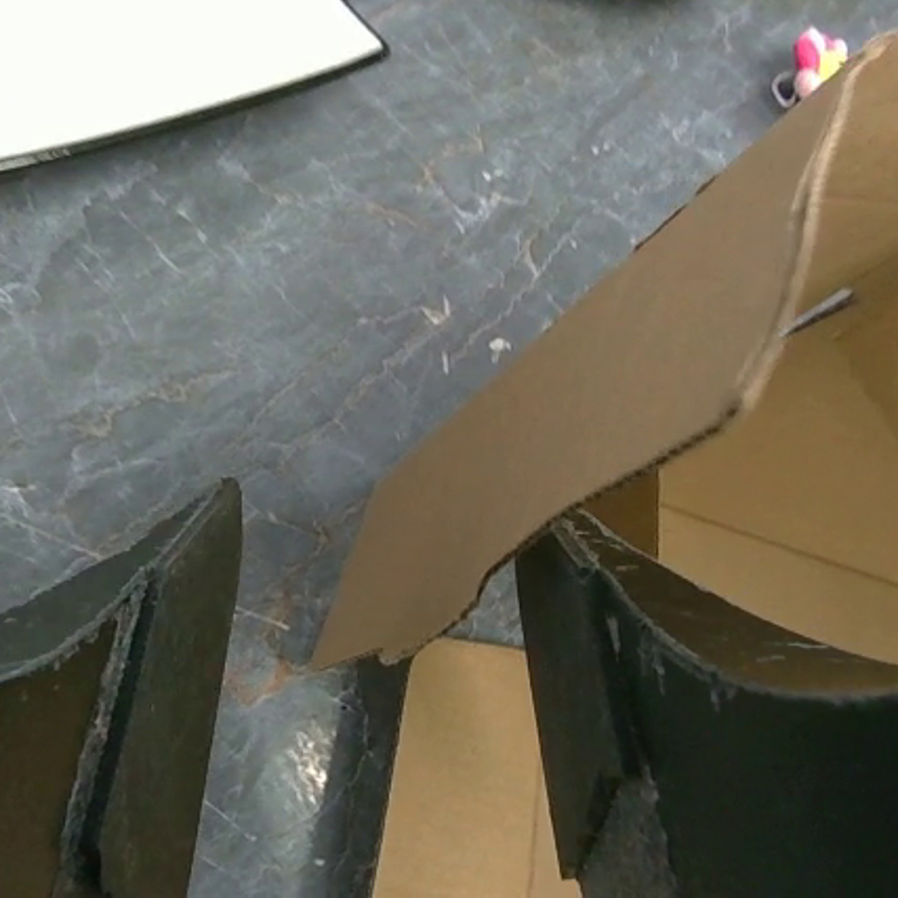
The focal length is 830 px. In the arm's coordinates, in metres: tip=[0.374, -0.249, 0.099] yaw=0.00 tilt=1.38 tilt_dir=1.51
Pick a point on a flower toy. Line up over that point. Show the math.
Flower toy: pixel (821, 55)
Going straight down, the gripper lands at: (274, 611)
Gap right in the picture ≈ 0.249 m
Gap up in the picture ≈ 0.285 m
Picture right, in the arm's axes = (cos(yaw), sin(yaw)) = (cos(0.00), sin(0.00)) = (1.000, 0.000)
Picture up, in the arm's axes = (-sin(yaw), cos(yaw)) = (0.000, 1.000)
Move = gap right * picture right + gap up * picture up = 0.249 * (1.000, 0.000) + 0.285 * (0.000, 1.000) = (0.249, 0.285) m
New position = tip + move = (0.374, -0.249) + (0.249, 0.285) = (0.623, 0.036) m
Distance to move = sqrt(0.249^2 + 0.285^2) = 0.378 m
Lined up already (within 0.02 m)? 0.378 >= 0.02, so no
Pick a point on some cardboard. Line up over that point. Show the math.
Cardboard: pixel (848, 455)
Going straight down, the gripper lands at: (274, 611)
Gap right in the picture ≈ 0.200 m
Gap up in the picture ≈ 0.066 m
Picture right, in the arm's axes = (cos(yaw), sin(yaw)) = (cos(0.00), sin(0.00)) = (1.000, 0.000)
Picture up, in the arm's axes = (-sin(yaw), cos(yaw)) = (0.000, 1.000)
Move = gap right * picture right + gap up * picture up = 0.200 * (1.000, 0.000) + 0.066 * (0.000, 1.000) = (0.200, 0.066) m
New position = tip + move = (0.374, -0.249) + (0.200, 0.066) = (0.574, -0.183) m
Distance to move = sqrt(0.200^2 + 0.066^2) = 0.211 m
Lined up already (within 0.02 m)? 0.211 >= 0.02, so no
